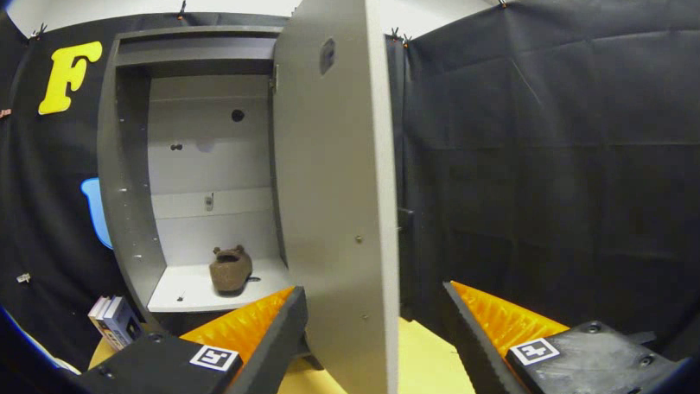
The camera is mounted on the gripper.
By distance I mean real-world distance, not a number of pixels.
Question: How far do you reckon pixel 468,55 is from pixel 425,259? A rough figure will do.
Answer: 976 mm.

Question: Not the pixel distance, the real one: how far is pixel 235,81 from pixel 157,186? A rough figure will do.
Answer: 393 mm.

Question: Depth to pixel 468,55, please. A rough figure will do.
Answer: 860 mm.

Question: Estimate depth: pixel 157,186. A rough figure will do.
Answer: 633 mm.

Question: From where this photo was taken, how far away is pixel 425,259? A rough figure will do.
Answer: 1172 mm.

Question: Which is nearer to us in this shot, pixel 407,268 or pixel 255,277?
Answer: Pixel 255,277.

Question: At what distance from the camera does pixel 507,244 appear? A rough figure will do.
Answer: 853 mm.

